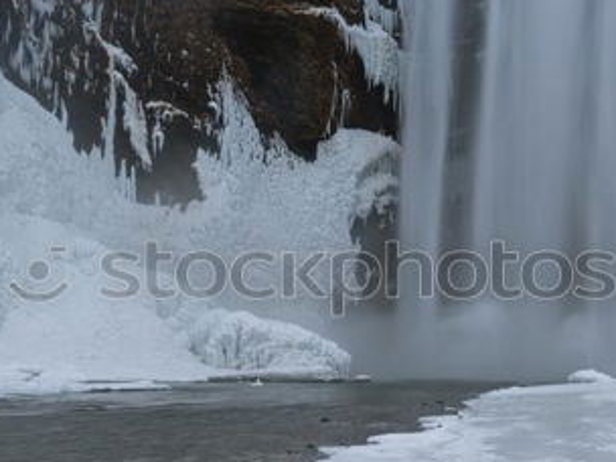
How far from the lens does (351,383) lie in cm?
2519

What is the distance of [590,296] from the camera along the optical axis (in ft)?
121

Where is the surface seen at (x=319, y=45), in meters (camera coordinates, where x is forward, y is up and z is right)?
(37.13, 7.02, 0.43)

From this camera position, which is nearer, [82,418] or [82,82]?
[82,418]

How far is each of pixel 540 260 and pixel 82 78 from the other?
18.2 metres

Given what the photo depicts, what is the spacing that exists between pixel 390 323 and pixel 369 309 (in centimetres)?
102

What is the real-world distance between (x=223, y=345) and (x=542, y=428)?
1826cm

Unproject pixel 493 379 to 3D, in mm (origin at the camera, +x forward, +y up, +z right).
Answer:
(29469, -4584, 5696)

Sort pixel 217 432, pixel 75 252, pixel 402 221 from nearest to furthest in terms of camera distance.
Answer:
pixel 217 432
pixel 75 252
pixel 402 221

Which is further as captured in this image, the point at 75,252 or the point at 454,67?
the point at 454,67

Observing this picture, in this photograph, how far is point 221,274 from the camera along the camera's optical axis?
113ft

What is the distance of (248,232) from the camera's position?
35.7 m

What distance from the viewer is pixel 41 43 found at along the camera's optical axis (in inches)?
1345

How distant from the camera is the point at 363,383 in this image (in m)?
25.4

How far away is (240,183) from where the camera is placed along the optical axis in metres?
36.1

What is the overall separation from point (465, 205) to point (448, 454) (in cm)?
2866

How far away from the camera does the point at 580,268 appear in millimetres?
36918

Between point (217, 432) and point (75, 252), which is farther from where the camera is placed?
point (75, 252)

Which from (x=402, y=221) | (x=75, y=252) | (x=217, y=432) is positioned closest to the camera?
(x=217, y=432)

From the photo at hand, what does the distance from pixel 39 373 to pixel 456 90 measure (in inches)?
839

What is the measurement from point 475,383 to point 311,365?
5.41 metres

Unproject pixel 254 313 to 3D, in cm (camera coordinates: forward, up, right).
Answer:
(3466, -297, -193)

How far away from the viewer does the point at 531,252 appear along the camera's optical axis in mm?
36958
